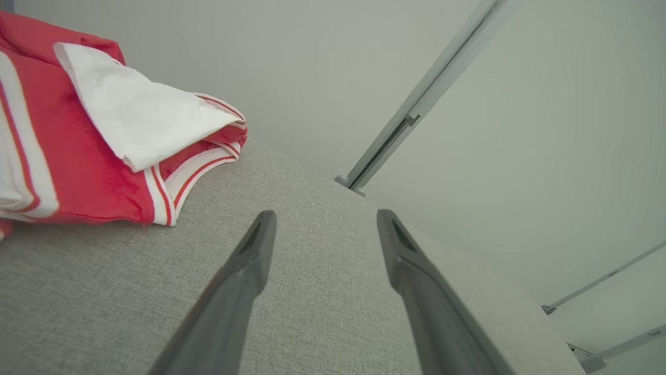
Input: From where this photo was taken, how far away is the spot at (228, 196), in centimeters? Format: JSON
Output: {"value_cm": 26.4}
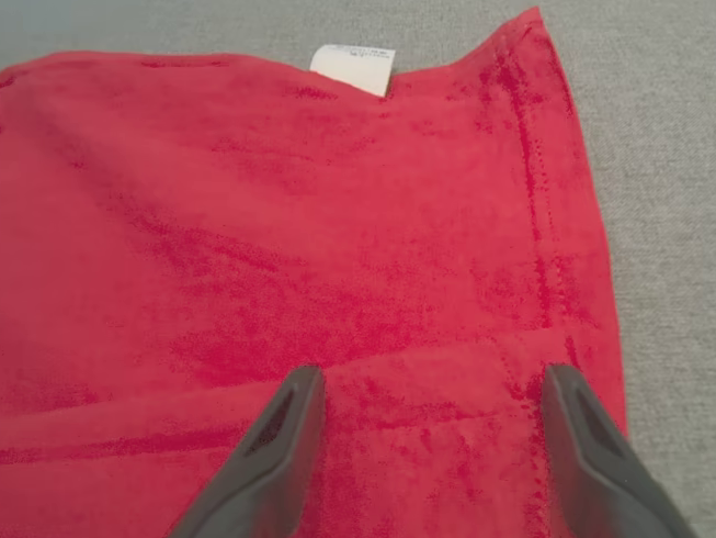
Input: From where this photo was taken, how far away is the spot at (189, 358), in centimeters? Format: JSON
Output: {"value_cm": 13.3}
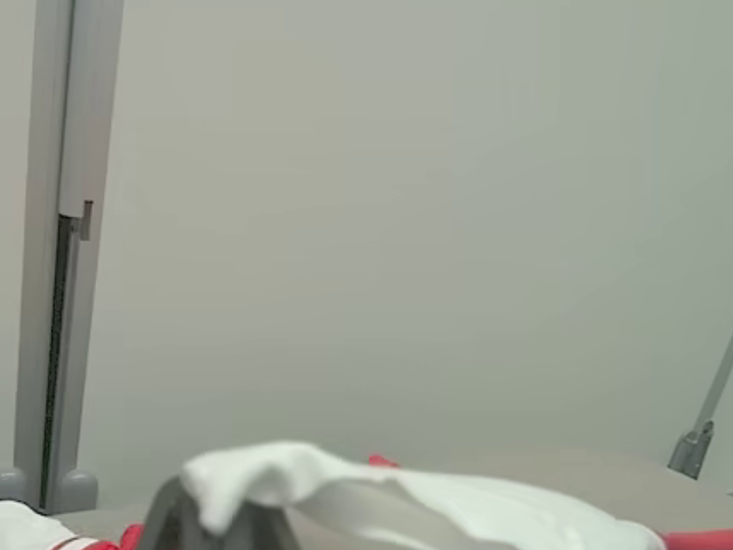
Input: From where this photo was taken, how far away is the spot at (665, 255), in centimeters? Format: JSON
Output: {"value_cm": 117.3}
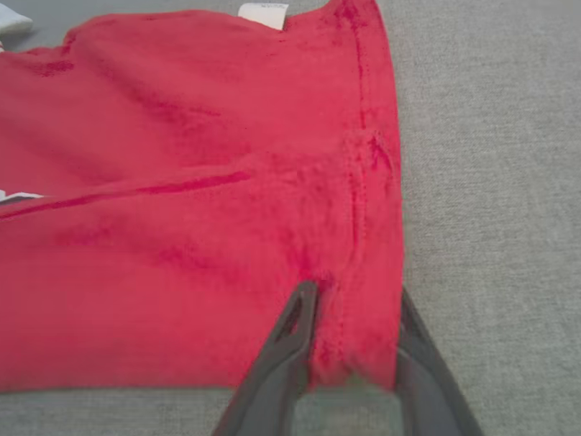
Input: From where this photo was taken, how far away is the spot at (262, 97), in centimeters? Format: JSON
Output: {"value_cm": 18.1}
